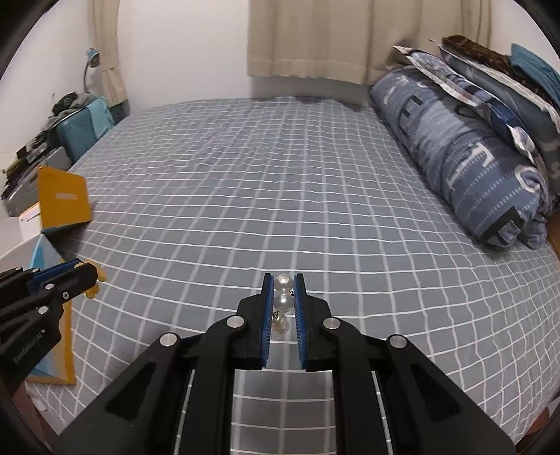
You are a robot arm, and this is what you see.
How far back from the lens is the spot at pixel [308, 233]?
37.6 centimeters.

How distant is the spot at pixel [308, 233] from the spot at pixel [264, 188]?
17.3 centimeters.

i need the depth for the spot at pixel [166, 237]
35.6 centimeters.

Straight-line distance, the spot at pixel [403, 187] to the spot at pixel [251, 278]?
45.8 centimeters.

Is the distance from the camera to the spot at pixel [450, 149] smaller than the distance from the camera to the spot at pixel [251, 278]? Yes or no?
No.

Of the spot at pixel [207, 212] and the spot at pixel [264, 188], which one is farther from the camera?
The spot at pixel [264, 188].

